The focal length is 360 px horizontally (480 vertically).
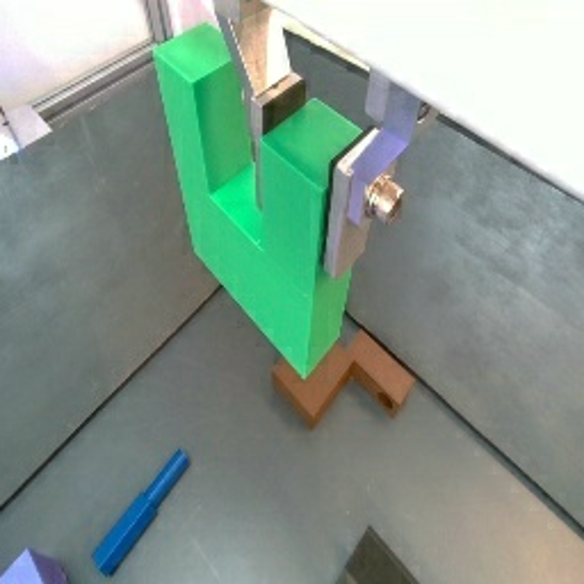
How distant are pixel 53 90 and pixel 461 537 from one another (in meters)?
0.825

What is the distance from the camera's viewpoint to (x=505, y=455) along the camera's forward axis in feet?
1.215

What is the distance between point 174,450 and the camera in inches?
14.86

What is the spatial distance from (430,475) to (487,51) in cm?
36.9

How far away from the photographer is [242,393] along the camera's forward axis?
0.408 meters

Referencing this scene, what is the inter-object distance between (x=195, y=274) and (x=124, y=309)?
8.9 cm

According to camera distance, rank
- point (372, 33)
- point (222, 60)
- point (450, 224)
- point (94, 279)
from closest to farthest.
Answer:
point (372, 33)
point (222, 60)
point (450, 224)
point (94, 279)

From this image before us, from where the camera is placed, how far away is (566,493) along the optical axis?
33.3cm

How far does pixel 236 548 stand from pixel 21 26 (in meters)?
0.694

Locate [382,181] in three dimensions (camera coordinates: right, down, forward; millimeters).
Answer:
(32, -28, 117)

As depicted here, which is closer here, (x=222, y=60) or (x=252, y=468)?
(x=222, y=60)

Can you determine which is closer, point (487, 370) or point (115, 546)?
point (115, 546)

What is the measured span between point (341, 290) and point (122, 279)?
309 mm

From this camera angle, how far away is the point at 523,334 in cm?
29.8

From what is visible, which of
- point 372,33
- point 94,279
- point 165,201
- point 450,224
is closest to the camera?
point 372,33

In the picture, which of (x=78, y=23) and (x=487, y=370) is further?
(x=78, y=23)

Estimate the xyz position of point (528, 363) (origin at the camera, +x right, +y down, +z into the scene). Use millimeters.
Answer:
(211, 45, 307)

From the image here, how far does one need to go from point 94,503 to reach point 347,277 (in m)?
0.326

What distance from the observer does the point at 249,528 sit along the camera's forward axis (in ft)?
1.126

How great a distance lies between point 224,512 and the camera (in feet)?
1.149

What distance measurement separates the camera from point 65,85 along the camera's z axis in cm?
66.5

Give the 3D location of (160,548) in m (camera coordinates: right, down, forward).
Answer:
(-0.117, 0.180, 0.335)

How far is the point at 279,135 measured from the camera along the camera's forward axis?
13.7 cm
